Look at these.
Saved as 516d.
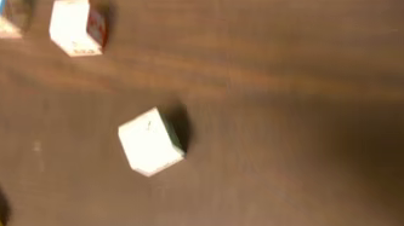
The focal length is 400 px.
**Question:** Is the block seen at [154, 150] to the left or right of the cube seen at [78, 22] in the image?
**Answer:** right

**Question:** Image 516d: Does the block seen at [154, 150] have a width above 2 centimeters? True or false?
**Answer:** True

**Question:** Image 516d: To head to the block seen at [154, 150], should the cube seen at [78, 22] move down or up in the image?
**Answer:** down

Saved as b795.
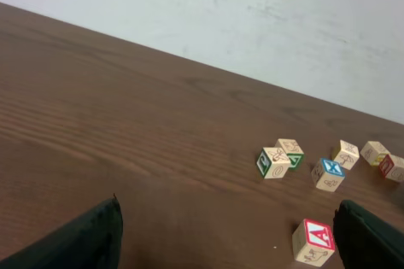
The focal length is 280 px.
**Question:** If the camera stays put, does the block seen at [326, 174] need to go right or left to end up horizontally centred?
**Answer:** left

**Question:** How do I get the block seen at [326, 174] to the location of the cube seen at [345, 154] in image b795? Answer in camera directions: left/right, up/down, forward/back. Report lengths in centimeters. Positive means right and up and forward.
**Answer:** (4.8, 1.8, 5.5)

